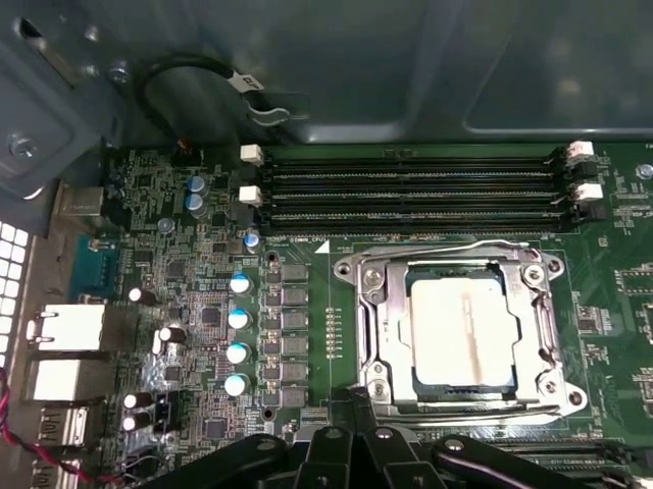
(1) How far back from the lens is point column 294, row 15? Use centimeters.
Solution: 12.9 centimeters.
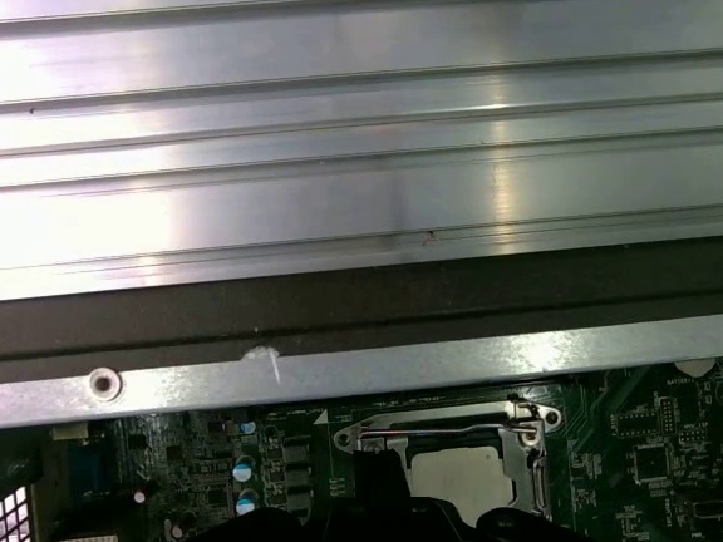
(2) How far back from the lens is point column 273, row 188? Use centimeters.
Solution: 24.4 centimeters.
